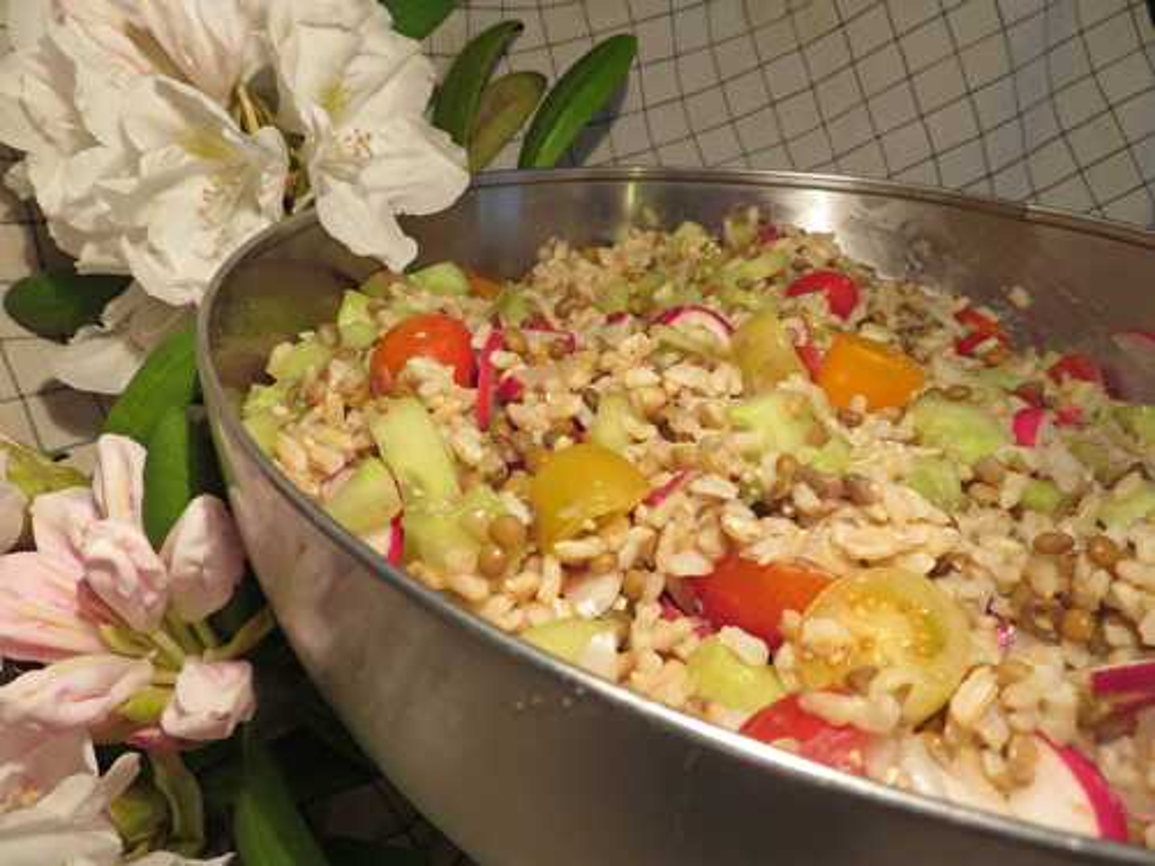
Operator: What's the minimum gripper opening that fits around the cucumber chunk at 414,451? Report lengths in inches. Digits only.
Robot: 0.4
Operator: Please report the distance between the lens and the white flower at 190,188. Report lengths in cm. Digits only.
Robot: 39.3
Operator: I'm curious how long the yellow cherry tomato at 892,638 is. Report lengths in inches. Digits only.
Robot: 1.1
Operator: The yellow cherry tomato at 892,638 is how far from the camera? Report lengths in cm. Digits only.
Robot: 30.1
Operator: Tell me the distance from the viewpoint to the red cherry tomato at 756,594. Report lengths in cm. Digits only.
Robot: 31.5
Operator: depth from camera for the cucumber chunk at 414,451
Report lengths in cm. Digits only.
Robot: 34.4
